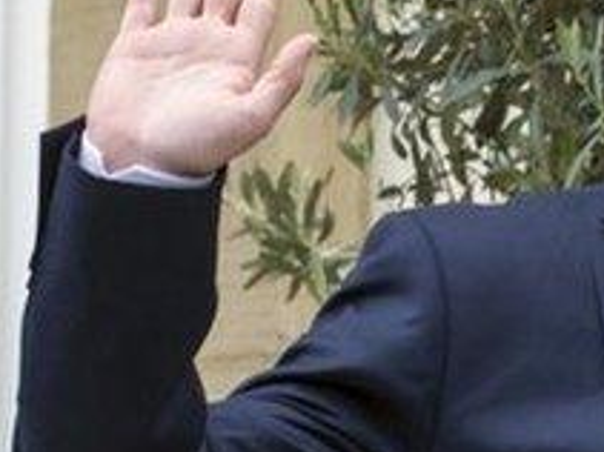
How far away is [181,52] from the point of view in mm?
2536

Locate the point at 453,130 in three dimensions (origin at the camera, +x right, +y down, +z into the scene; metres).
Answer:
(0.17, -0.11, 4.04)

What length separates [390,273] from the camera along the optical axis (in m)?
2.89

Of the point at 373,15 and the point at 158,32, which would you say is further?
the point at 373,15

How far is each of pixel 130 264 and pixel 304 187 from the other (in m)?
1.96

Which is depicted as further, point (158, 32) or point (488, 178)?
point (488, 178)

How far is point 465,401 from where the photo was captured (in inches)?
113

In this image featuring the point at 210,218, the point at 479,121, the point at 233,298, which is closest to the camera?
the point at 210,218

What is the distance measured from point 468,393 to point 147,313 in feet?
1.31

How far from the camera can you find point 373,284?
290cm

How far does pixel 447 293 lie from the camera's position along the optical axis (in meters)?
2.89

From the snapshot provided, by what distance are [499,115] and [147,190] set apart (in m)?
1.50

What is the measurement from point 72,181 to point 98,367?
137mm

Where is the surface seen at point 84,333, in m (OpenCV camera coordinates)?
(-0.16, 0.08, 2.55)

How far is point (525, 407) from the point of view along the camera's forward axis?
288 centimetres

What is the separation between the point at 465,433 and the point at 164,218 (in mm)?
434

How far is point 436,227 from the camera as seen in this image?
294cm

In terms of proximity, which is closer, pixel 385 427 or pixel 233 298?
pixel 385 427

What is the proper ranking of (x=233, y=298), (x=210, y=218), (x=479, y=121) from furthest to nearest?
(x=233, y=298) > (x=479, y=121) > (x=210, y=218)

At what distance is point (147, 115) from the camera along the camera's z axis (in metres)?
2.51

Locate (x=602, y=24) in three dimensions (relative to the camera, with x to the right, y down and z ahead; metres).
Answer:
(0.33, -0.22, 3.91)

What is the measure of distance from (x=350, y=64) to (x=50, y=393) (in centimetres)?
158

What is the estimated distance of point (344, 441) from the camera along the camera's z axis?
276 centimetres
